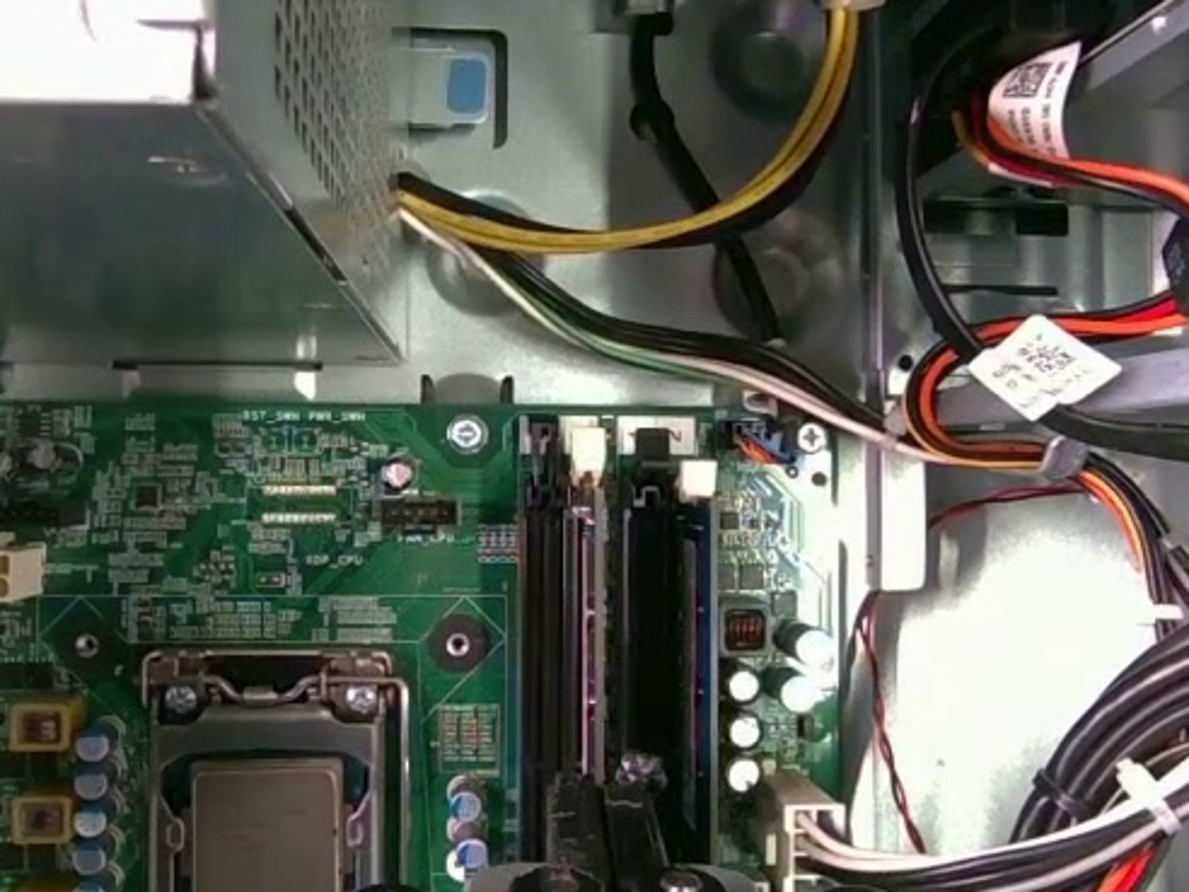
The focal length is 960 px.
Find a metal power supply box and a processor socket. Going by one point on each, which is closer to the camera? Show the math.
Metal power supply box: at (13, 93), depth ≈ 5.7 cm
Processor socket: at (267, 820), depth ≈ 18.9 cm
Compare the depths: 5.7 < 18.9
Answer: metal power supply box
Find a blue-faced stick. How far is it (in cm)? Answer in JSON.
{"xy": [702, 607], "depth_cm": 17.7}
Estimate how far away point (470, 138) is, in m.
0.21
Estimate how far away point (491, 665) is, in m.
0.20
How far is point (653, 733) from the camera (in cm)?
18.8
